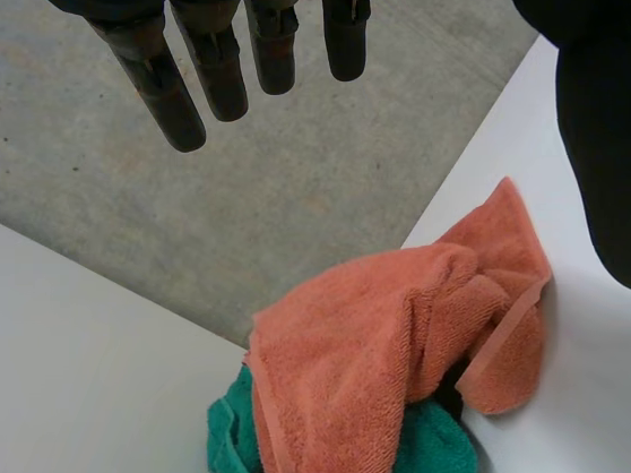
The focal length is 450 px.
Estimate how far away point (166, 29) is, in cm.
60.0
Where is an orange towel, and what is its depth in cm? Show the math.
Pixel: (372, 364)
Opposite edges: (259, 440), (538, 297)
Size in pixels = √((538 − 259)² + (440 − 297)²) = 314 px
Real size ≈ 21.2 cm
Depth = focal length × real size / size in pixels = 450 × 21.2 / 314 = 30.4 cm
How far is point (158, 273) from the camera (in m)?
0.68
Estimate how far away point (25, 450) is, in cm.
37.9
